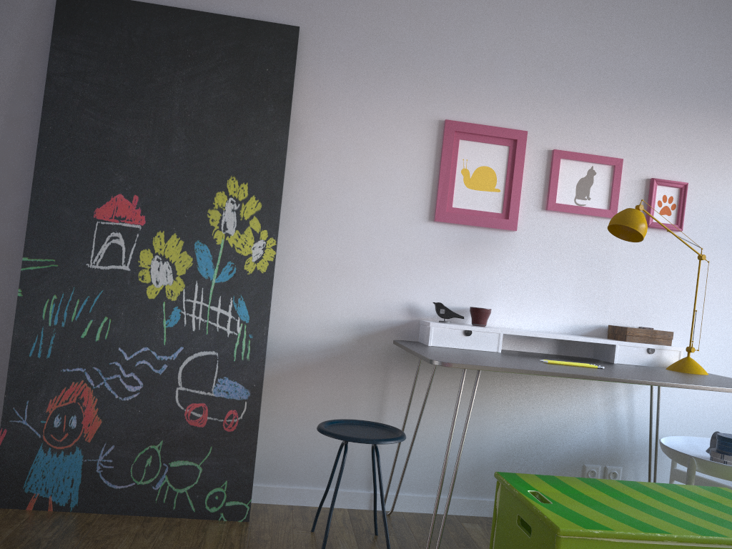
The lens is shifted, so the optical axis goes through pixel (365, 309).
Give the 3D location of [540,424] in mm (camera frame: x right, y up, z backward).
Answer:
(786, -522, -2858)

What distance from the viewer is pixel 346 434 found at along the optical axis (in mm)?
2216

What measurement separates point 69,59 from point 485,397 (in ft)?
7.24

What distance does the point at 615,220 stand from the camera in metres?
2.44

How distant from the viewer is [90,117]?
8.17 ft

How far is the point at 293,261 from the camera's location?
2692 millimetres

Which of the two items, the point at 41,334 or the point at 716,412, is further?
the point at 716,412

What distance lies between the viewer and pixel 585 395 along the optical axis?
2880 millimetres

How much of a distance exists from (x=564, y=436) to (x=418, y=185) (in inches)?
51.5

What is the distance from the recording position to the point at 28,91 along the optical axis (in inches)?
99.8

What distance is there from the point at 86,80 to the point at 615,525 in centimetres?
243

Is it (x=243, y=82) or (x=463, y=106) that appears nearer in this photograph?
(x=243, y=82)

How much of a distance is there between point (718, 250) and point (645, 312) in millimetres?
452

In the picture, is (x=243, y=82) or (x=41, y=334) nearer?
(x=41, y=334)

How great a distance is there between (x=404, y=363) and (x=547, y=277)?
2.46 feet

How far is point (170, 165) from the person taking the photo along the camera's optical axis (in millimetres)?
2520

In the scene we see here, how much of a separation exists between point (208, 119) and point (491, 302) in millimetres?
1425

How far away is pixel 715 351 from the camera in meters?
2.95

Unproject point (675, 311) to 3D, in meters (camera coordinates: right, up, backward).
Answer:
(1.43, -0.01, -2.92)

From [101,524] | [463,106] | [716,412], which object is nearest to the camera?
[101,524]

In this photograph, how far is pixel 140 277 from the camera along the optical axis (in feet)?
8.14

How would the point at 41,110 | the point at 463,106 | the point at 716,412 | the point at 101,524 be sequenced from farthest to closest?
1. the point at 716,412
2. the point at 463,106
3. the point at 41,110
4. the point at 101,524

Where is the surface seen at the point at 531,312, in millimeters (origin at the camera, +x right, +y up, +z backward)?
(741, -12, -2833)
